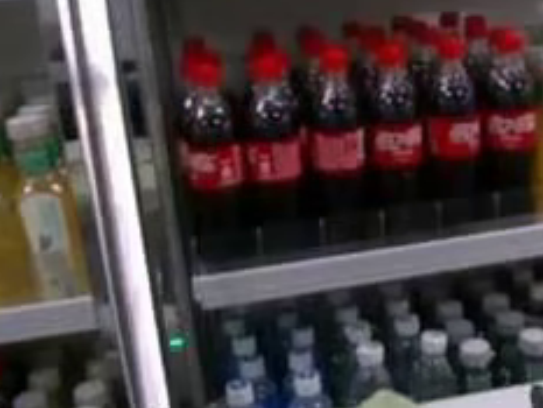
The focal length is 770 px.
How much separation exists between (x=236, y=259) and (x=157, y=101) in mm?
206

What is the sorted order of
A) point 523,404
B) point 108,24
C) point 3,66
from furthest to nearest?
point 3,66, point 108,24, point 523,404

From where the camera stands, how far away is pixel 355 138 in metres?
0.880

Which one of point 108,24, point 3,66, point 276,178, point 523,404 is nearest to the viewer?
point 523,404

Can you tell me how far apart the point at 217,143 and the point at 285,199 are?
99 mm

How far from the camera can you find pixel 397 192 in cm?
89.9

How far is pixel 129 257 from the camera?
75.2 cm

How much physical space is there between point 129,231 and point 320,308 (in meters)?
0.417

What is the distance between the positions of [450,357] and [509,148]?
0.281 meters

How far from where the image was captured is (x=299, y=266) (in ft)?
2.877

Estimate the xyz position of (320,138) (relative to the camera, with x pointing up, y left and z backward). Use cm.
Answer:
(7.2, -5.8, -87.6)

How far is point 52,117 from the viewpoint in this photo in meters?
0.883

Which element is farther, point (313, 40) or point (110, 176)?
point (313, 40)

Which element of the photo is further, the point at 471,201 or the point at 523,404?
the point at 471,201

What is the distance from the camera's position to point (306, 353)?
0.999 meters

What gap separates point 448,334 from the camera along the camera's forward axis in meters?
0.988

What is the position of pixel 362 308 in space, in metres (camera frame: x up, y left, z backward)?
(-0.147, -0.129, -1.070)

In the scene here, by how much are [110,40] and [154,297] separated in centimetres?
24.4

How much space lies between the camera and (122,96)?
2.399 ft

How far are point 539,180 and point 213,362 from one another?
0.489 metres

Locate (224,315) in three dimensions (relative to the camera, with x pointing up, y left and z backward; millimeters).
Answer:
(-161, 63, -1118)

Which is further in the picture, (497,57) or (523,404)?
(497,57)

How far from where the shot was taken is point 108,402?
95.9 centimetres
